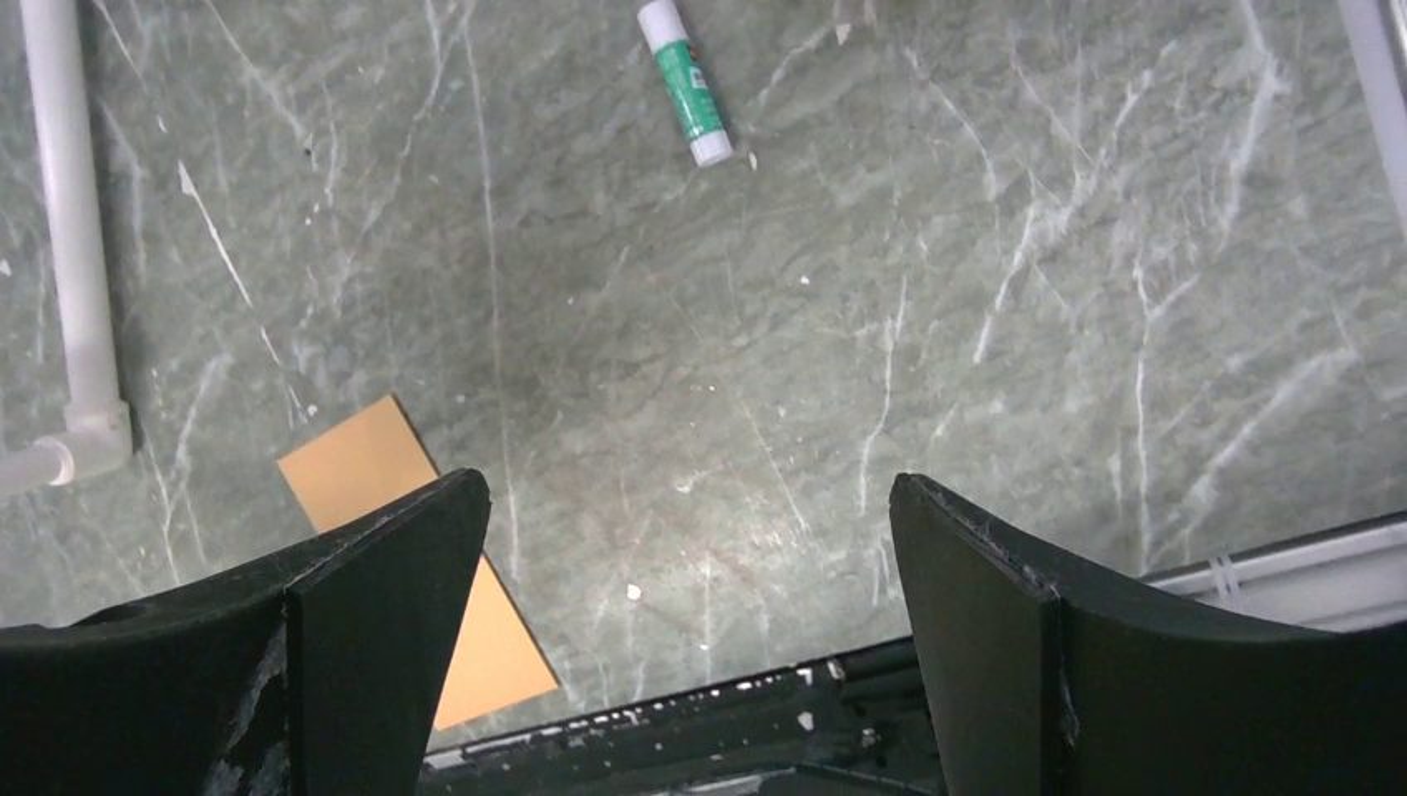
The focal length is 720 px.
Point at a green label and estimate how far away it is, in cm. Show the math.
Pixel: (681, 70)
Edge pixels: (671, 43), (704, 133)
Span in the image = √((704 - 671)² + (133 - 43)²) = 96 px
Actual span ≈ 4.6 cm
Distance from the camera = focal length × actual span / span in the image = 720 × 4.6 / 96 = 34.5 cm
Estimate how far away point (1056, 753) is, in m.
0.078
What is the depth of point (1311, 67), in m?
0.317
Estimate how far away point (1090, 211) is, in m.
0.348
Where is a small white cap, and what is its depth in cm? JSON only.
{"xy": [710, 148], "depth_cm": 36.6}
